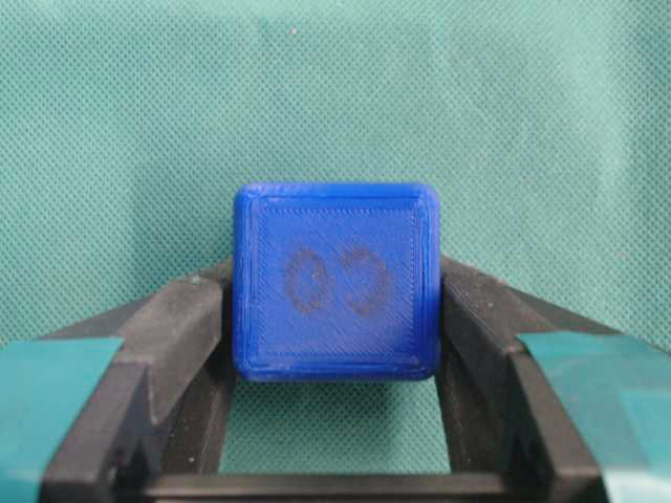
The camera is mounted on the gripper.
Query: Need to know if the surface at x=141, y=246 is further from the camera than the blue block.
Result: yes
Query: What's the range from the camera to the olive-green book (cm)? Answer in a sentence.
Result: I can't find the olive-green book in this picture.
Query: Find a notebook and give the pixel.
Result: I can't find the notebook in this picture.
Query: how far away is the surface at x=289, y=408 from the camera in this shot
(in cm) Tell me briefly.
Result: 16.6 centimeters or so.
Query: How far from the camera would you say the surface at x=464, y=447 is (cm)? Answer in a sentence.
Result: The camera is 13.1 centimeters from the surface at x=464, y=447.
